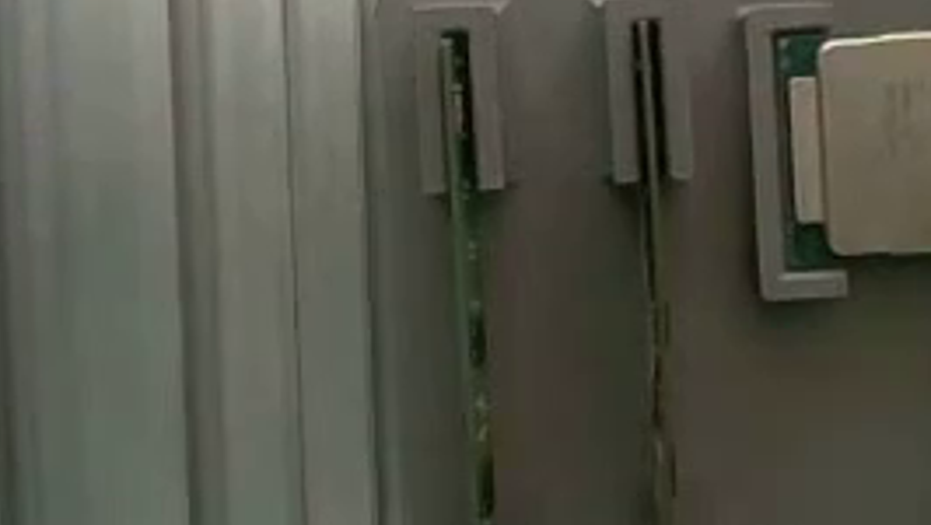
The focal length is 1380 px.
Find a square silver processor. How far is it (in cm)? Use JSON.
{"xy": [918, 131], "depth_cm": 27.1}
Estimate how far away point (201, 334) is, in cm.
29.1
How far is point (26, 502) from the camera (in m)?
0.289
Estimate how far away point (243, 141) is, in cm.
28.9
